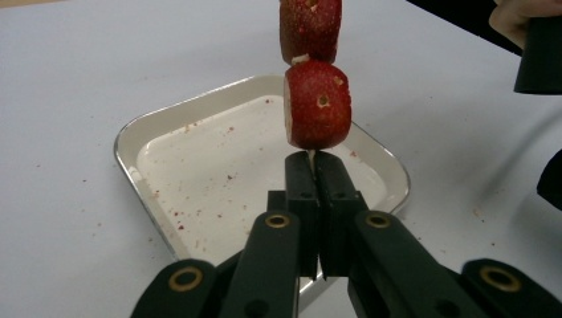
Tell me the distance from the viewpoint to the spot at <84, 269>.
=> About 5.7 in.
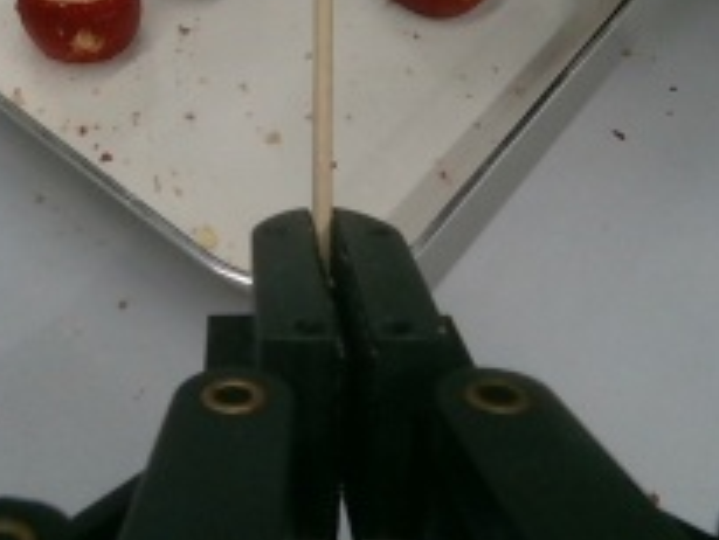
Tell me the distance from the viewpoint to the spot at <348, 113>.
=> About 7.2 in.
